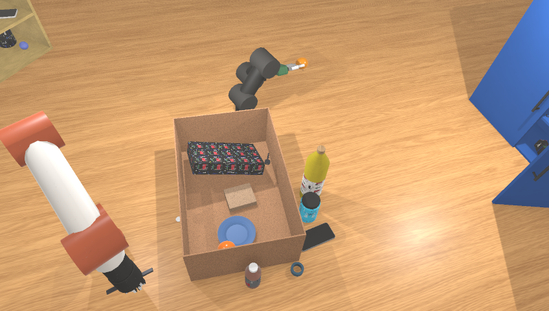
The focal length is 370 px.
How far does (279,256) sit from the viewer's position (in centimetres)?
130.6

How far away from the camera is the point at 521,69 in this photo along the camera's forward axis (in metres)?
1.668

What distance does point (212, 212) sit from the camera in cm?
147.7

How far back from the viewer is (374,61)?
7.097ft

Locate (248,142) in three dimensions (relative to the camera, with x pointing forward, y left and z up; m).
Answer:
(1.709, 0.123, 0.059)

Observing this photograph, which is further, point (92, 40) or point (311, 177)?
point (92, 40)

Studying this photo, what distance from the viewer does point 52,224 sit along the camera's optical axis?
140.7 centimetres

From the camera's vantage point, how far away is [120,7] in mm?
2348

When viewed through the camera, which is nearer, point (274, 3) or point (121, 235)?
point (121, 235)

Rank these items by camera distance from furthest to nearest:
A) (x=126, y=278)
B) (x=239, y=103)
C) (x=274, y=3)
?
(x=274, y=3)
(x=239, y=103)
(x=126, y=278)

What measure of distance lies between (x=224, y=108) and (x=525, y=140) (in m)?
1.513

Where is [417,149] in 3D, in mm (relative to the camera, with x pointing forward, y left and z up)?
(1758, -689, 30)

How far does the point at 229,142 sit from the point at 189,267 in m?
0.641

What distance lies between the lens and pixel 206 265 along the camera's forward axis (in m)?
1.227

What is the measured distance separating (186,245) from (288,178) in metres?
0.428

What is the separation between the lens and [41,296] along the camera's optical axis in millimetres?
1244

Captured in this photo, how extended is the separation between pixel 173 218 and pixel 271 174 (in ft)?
1.480

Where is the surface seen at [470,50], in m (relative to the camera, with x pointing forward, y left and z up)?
(2.293, -1.228, 0.660)

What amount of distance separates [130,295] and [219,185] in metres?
0.533

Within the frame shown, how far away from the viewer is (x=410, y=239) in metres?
1.461

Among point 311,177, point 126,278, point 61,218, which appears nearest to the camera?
point 61,218

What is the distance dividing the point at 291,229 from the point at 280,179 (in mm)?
208

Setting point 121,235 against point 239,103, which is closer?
point 121,235
